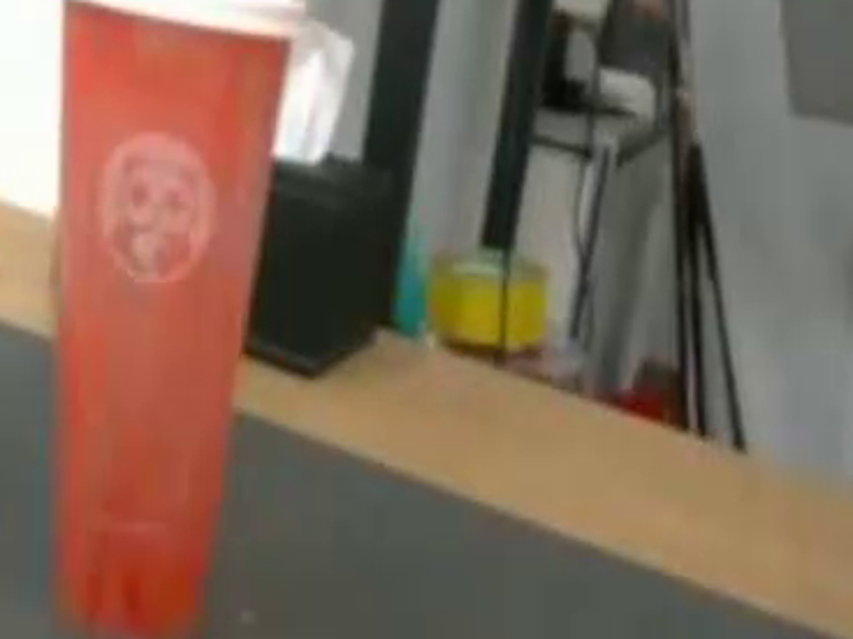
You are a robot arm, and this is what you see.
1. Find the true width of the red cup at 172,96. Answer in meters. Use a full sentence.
To fit around the red cup at 172,96, the fingers should spread 0.065 meters.
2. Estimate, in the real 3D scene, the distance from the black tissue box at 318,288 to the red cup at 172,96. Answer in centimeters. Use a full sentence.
A straight line from the black tissue box at 318,288 to the red cup at 172,96 would be 35.6 centimeters long.
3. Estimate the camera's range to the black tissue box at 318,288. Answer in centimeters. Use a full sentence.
The range from the camera to the black tissue box at 318,288 is 71.6 centimeters.
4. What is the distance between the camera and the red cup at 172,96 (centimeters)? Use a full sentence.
The red cup at 172,96 appears at a camera distance of 36.3 centimeters.
